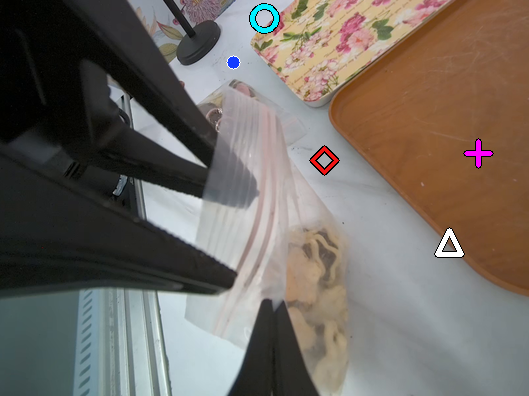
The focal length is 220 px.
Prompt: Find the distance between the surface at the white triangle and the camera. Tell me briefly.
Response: Looks like 14.8 centimeters.

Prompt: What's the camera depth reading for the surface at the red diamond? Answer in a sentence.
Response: It's roughly 22.8 centimeters from the lens.

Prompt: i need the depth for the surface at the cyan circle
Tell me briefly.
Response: About 40.9 centimeters.

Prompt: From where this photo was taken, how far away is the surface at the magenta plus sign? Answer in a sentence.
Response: It's 16.5 centimeters away.

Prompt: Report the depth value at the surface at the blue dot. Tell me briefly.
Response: Roughly 39.3 centimeters.

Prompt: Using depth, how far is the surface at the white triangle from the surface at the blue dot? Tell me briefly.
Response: Roughly 39.8 centimeters in a straight line.

